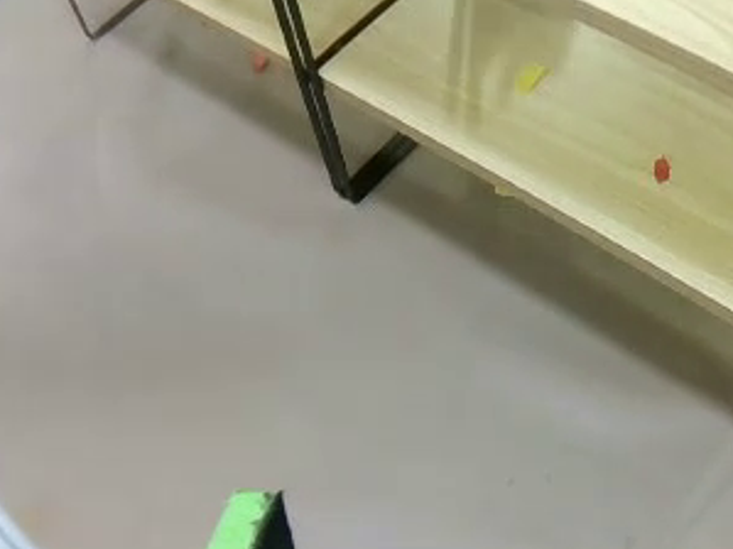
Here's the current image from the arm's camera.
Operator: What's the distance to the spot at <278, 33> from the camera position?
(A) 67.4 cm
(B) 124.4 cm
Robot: (A)
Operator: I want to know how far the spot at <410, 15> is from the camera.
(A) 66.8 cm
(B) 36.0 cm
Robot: (A)
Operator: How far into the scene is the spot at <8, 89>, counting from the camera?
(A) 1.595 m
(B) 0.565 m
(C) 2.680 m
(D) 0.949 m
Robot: (D)
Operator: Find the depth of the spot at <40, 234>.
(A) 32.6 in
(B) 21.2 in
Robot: (A)
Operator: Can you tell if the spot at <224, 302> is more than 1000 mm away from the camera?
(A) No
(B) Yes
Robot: (A)
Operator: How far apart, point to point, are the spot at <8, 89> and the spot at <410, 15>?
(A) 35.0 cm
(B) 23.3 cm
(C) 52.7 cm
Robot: (C)
